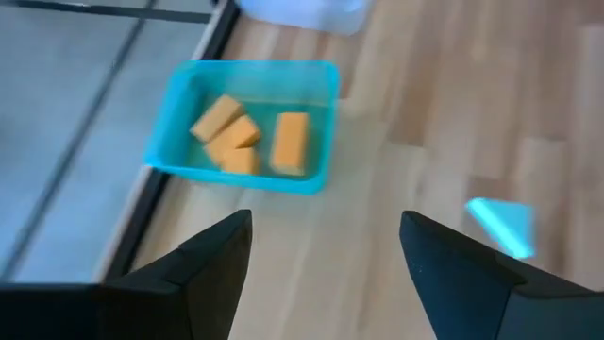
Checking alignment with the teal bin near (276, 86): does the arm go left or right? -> Looks like left.
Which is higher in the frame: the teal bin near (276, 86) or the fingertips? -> In the frame, the teal bin near (276, 86) appears higher than the fingertips.
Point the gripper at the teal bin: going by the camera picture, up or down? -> It's up.
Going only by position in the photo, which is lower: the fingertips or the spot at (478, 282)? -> In the photo, the spot at (478, 282) appears lower than the fingertips.
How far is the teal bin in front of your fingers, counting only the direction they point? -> 0.264 m or so.
